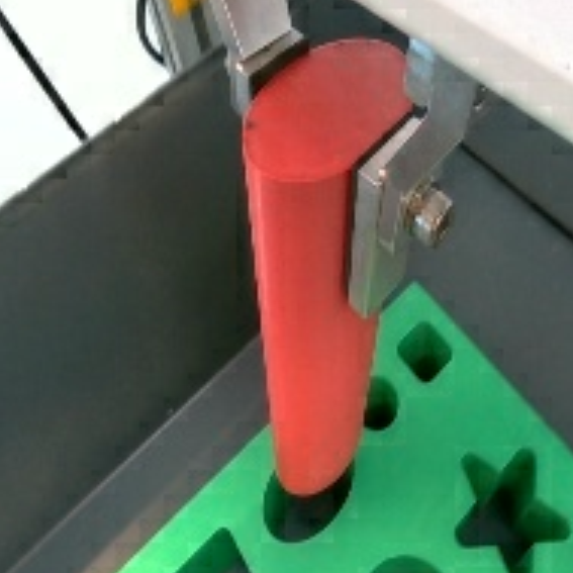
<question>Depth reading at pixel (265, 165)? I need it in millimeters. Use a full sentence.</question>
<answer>Along the camera's viewing axis, pixel (265, 165) is 116 millimeters out.</answer>
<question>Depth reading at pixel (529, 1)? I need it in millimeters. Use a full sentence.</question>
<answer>Along the camera's viewing axis, pixel (529, 1) is 65 millimeters out.</answer>
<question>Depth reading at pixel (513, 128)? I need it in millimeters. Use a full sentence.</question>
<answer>Along the camera's viewing axis, pixel (513, 128) is 385 millimeters out.</answer>
